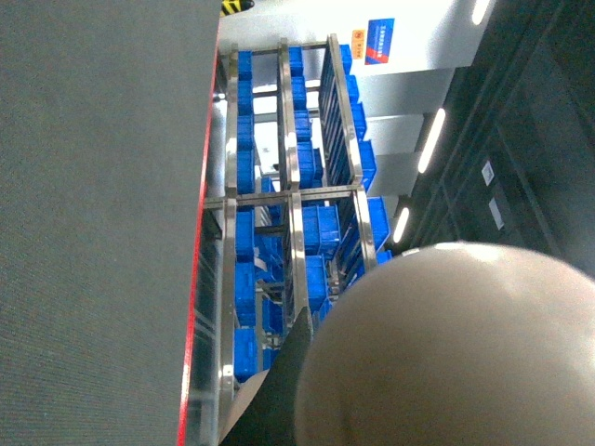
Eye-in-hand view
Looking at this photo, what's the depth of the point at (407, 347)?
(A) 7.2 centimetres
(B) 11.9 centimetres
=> A
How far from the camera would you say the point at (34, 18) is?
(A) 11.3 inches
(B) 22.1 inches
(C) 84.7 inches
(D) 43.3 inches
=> A
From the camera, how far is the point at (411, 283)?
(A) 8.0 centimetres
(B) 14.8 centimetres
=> A
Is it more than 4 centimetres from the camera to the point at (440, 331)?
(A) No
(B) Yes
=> B
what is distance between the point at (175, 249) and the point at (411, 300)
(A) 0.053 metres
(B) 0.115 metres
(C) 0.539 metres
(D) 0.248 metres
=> C
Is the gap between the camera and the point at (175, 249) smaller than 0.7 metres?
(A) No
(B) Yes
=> B
